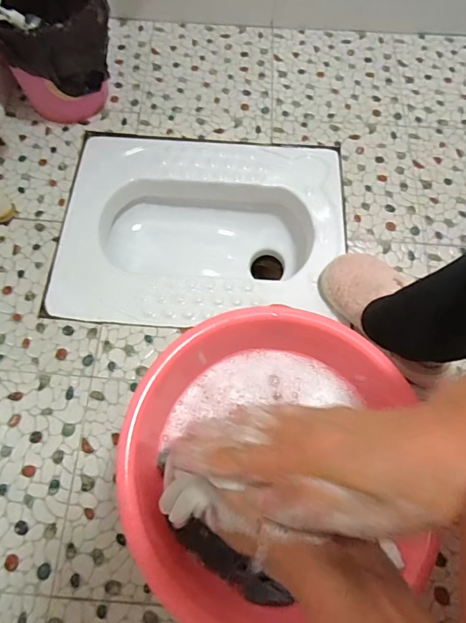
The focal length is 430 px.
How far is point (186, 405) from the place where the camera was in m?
0.53

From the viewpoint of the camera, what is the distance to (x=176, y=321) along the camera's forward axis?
2.573 ft

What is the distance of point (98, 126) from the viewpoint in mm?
922

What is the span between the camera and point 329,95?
3.182 feet

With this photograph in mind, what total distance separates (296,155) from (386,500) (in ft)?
2.68

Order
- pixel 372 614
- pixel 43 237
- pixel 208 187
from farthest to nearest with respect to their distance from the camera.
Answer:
pixel 208 187 → pixel 43 237 → pixel 372 614

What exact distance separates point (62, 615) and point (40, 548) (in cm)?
8.9

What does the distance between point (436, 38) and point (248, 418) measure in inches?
45.91

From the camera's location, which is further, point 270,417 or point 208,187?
point 208,187

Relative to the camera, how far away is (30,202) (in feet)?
2.79

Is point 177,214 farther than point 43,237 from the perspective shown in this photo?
Yes

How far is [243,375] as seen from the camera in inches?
21.22

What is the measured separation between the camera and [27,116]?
909 mm

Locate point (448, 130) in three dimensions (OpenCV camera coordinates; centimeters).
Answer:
(47.6, -40.2, 94.9)

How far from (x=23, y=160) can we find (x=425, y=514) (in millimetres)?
944

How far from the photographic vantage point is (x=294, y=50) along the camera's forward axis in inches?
39.67

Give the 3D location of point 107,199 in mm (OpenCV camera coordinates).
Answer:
(-258, -230, 861)

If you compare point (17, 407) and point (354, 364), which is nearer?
point (354, 364)

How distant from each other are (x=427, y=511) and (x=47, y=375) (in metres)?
0.65

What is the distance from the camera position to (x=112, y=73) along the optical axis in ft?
3.13

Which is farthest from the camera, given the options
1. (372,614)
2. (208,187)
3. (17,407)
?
(208,187)

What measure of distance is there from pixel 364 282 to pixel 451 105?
564mm

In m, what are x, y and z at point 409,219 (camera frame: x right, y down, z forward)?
(0.352, -0.185, 0.868)
